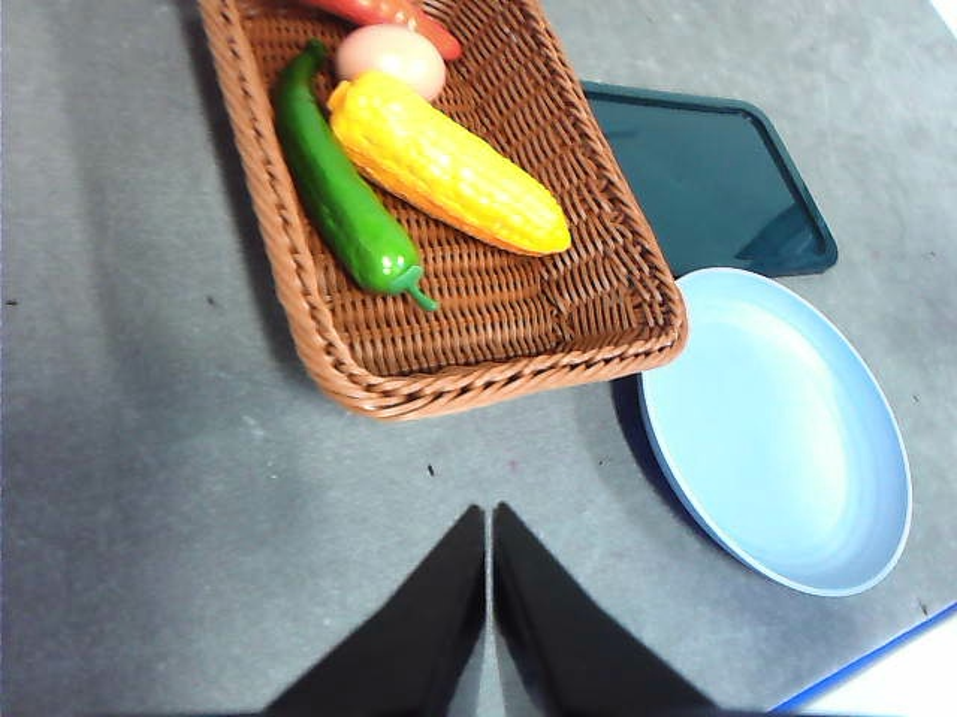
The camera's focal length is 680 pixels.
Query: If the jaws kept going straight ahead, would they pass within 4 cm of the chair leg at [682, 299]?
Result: This photo doesn't show any chair leg.
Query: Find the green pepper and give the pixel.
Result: [349, 194]
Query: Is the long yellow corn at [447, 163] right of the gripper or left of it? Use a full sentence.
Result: In the photo, the long yellow corn at [447, 163] is found to the left of the gripper.
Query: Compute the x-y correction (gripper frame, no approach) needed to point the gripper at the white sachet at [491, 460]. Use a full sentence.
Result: I can't answer that: there isn't a white sachet in the photo.
